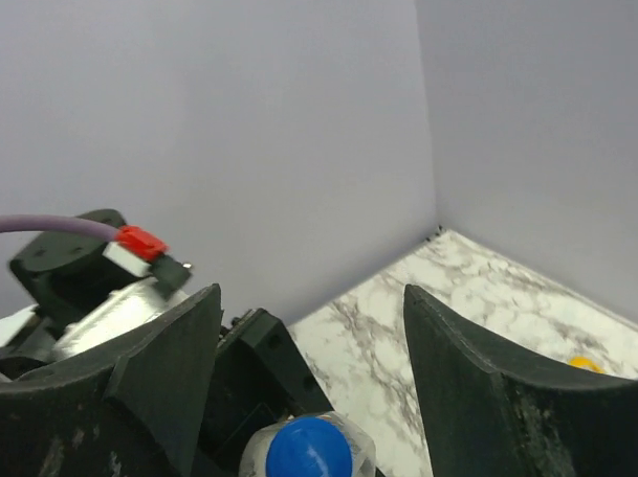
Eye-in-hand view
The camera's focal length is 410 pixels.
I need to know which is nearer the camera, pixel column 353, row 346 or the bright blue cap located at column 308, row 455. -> Going with the bright blue cap located at column 308, row 455.
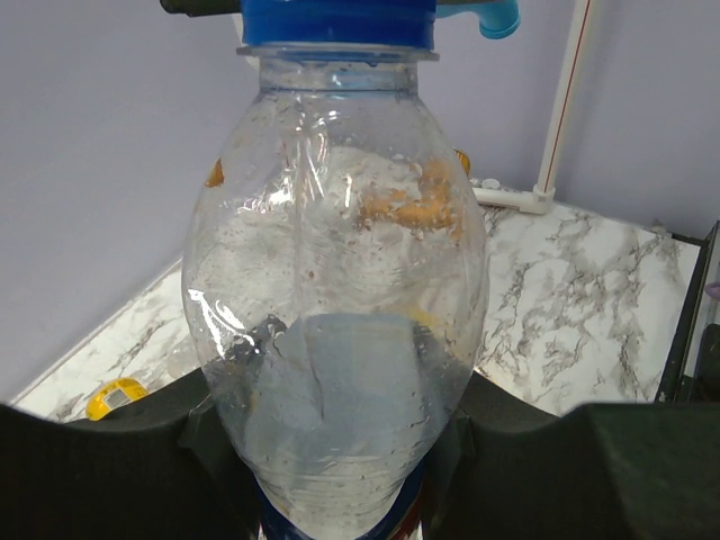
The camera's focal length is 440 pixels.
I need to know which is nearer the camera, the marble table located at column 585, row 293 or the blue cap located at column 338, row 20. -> Going with the blue cap.
